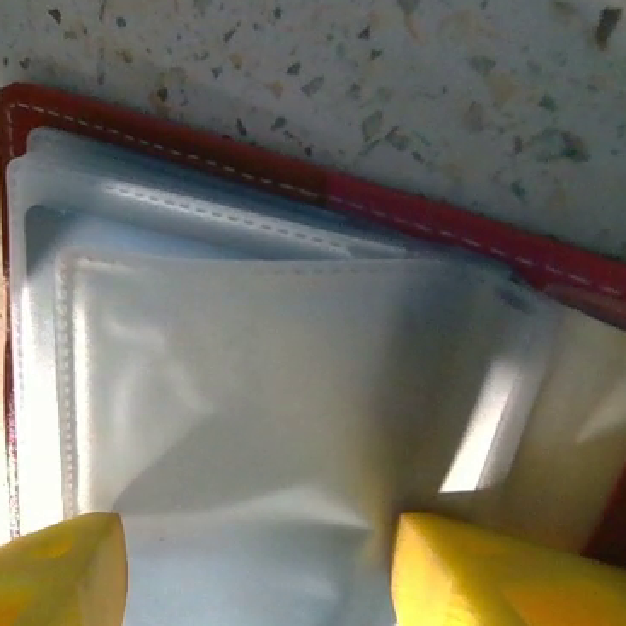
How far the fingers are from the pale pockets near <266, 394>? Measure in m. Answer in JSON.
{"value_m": 0.021}
